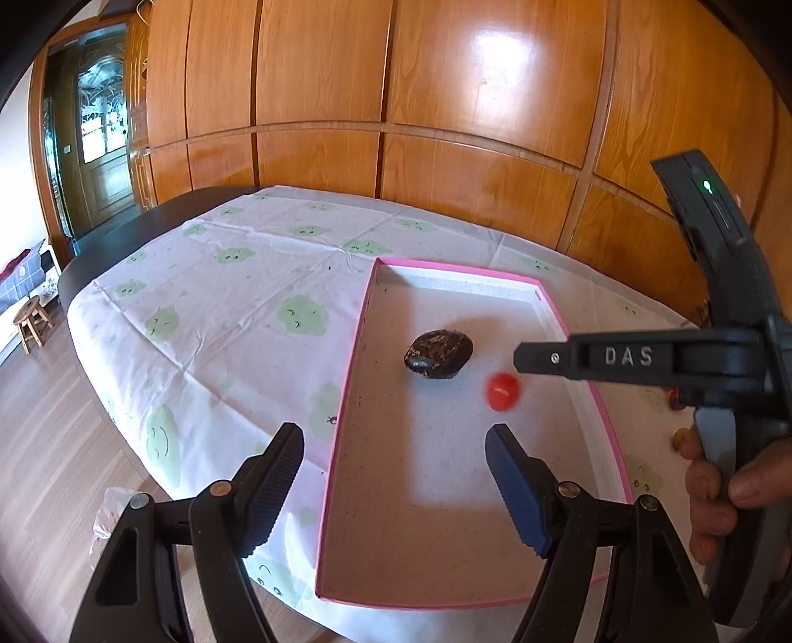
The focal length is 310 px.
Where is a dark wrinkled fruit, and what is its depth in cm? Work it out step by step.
Pixel: (438, 353)
Opposite edges: (418, 336), (460, 369)
Apparent size = sqrt((460 - 418)^2 + (369 - 336)^2) = 53 px
Actual size: about 4.0 cm
Distance = focal length * actual size / apparent size = 310 * 4.0 / 53 = 23.4 cm
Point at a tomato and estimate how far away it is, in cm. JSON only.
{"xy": [501, 385], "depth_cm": 19.9}
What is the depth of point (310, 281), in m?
0.329
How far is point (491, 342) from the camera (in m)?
0.272
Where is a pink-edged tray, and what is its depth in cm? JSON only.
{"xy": [416, 526], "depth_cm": 15.2}
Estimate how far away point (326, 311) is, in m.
0.291
